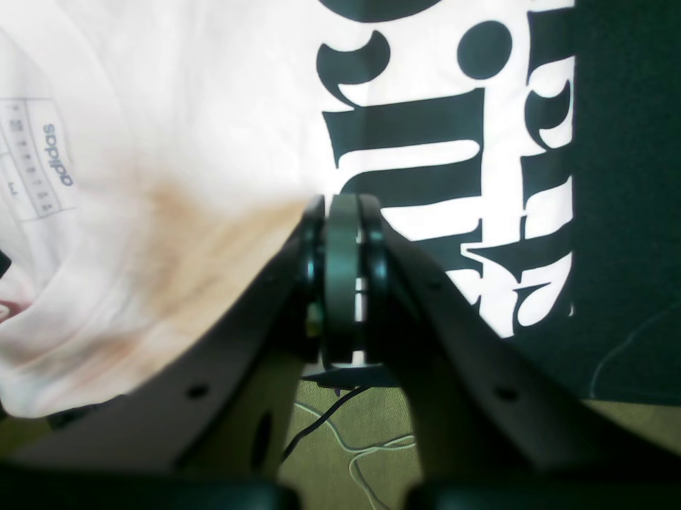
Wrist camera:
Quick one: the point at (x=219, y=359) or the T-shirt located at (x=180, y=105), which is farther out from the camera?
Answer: the T-shirt located at (x=180, y=105)
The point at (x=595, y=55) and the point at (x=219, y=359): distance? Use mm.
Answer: about 188 mm
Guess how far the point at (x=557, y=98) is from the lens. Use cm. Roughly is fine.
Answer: about 16 cm
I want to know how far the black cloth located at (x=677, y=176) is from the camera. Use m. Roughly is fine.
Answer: about 0.17 m
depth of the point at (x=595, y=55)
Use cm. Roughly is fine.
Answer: about 16 cm
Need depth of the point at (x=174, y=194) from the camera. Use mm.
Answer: about 175 mm
